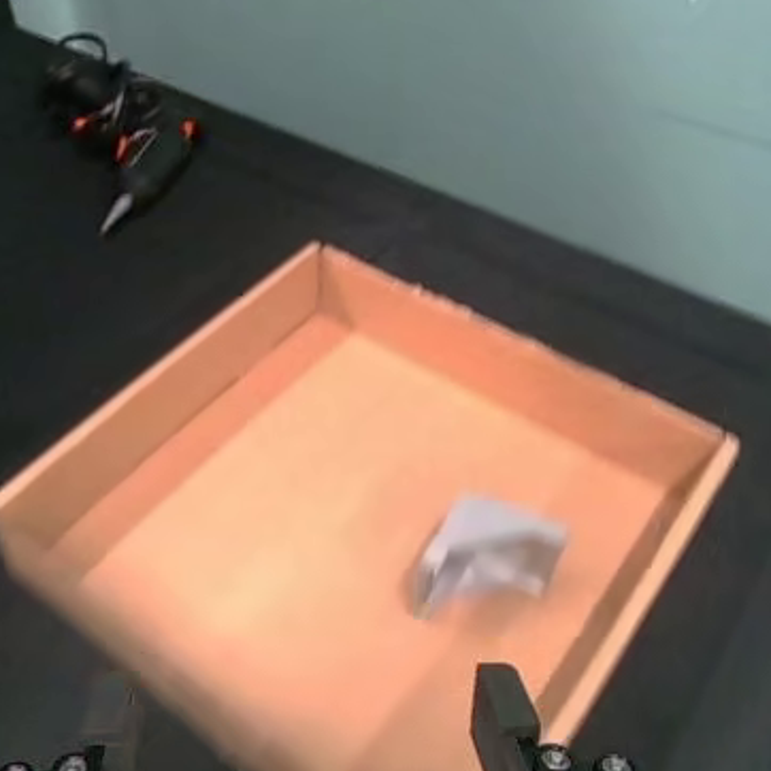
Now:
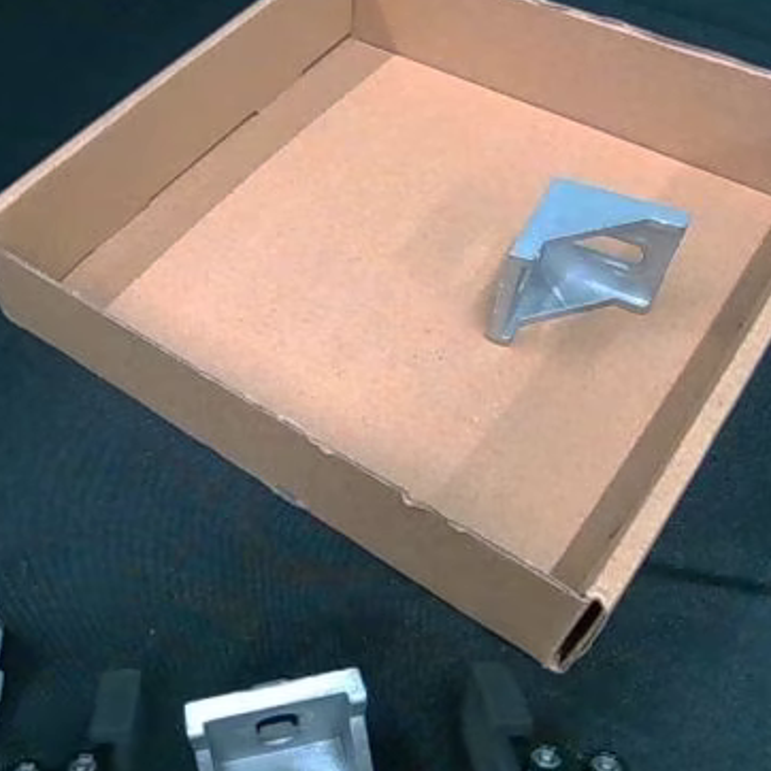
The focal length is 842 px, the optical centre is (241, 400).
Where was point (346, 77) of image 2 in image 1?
[310, 353]
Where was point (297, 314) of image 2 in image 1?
[251, 583]
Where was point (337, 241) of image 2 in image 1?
[290, 514]
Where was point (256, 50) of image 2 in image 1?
[233, 339]
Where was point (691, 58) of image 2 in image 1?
[584, 379]
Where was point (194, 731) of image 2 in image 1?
out of view
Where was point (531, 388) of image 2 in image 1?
[440, 666]
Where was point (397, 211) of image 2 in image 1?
[342, 488]
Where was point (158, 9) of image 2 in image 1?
[157, 274]
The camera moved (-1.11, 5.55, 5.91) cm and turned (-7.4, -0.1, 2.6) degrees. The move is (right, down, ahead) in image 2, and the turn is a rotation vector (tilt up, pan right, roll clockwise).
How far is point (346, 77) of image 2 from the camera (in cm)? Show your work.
Match in image 1: (310, 353)
Lens distortion: small
Corrected for the turn = (310, 353) rotated by (7.4, 0.1, -2.6) degrees = (308, 239)
Disparity in y = 239 - 77 = 162 px
Pixels from centre = 239 - 400 = -161 px
Depth = (focal length * move down - pixels from centre * move ahead) / disparity = (842 * 5.55 - (-161) * 5.91) / 162 = (4673.1 - (-951.51)) / 162 = 5624.61 / 162 = 34.7 cm
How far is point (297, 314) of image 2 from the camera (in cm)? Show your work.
Match in image 1: (251, 583)
Lens distortion: small
Corrected for the turn = (251, 583) rotated by (7.4, 0.1, -2.6) degrees = (258, 471)
Disparity in y = 471 - 314 = 157 px
Pixels from centre = 471 - 400 = 71 px
Depth = (focal length * move down - pixels from centre * move ahead) / disparity = (842 * 5.55 - 71 * 5.91) / 157 = (4673.1 - 419.61) / 157 = 4253.49 / 157 = 27.1 cm
